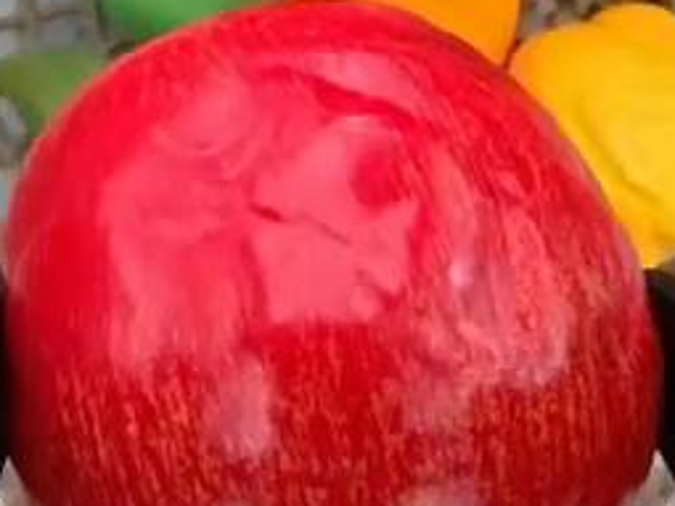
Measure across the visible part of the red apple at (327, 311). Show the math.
True span ~ 7.0 cm
Edge pixels: (6, 311), (649, 311)
Span in pixels = 649 - 6 = 643 px
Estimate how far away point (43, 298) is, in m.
0.09
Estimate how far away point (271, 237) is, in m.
0.08
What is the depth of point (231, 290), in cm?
8.1
